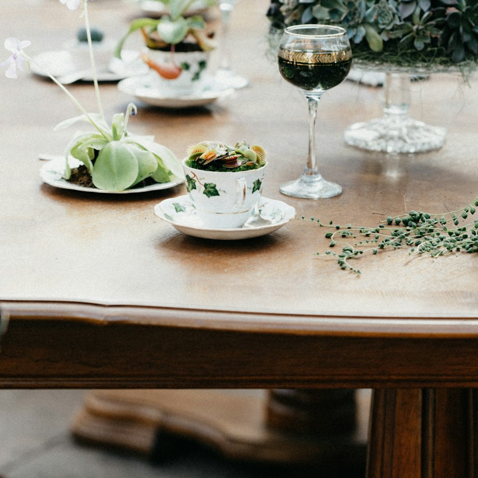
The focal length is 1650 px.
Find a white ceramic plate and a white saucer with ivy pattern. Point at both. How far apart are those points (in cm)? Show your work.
White ceramic plate: at (58, 180), depth ≈ 170.6 cm
White saucer with ivy pattern: at (250, 227), depth ≈ 157.1 cm
Gap across the image ≈ 20.3 cm
Depth gap = 170.6 − 157.1 = 13.5 cm
Distance = √(gap across the image² + depth gap²) = √(20.3² + 13.5²) = 24.4 cm
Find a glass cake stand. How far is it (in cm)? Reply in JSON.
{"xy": [399, 107], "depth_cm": 192.7}
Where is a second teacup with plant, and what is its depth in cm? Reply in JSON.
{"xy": [176, 40], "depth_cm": 198.2}
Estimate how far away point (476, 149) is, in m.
1.87
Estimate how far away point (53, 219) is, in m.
1.62
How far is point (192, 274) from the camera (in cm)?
149.9
